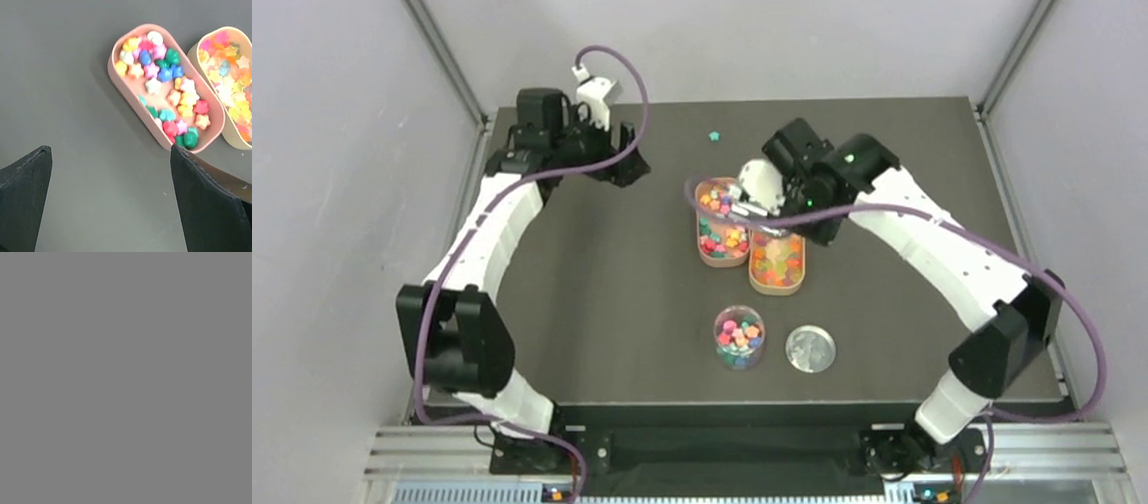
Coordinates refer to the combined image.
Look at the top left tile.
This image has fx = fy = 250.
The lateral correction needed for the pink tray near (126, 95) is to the right.
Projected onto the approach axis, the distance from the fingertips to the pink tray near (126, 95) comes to 17.7 cm.
